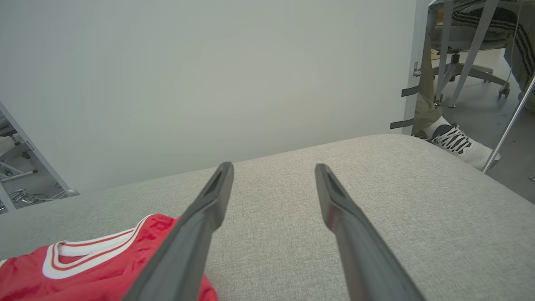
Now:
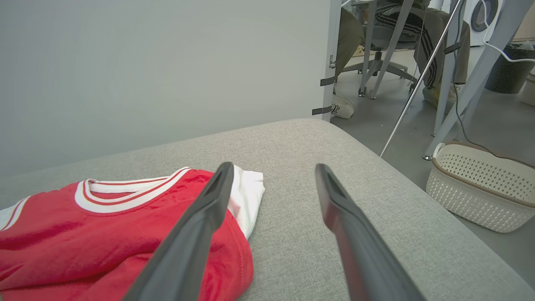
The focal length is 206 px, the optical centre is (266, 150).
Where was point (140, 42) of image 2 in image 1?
[218, 64]
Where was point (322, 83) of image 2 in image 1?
[403, 94]
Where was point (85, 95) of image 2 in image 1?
[169, 115]
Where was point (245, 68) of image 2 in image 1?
[317, 82]
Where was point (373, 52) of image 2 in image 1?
[450, 55]
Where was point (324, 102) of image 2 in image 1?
[406, 114]
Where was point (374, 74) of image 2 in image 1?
[451, 79]
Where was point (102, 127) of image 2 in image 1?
[181, 144]
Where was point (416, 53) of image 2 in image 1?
[509, 52]
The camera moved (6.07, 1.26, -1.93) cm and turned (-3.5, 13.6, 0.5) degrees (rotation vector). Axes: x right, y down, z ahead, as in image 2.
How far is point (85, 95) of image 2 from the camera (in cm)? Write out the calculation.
Same point in image 1: (169, 115)
Lens distortion: too large to triangulate
Estimated depth ≈ 51.5 cm
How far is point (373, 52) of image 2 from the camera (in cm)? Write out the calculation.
Same point in image 1: (450, 55)
Lens distortion: too large to triangulate
Estimated depth ≈ 150.1 cm
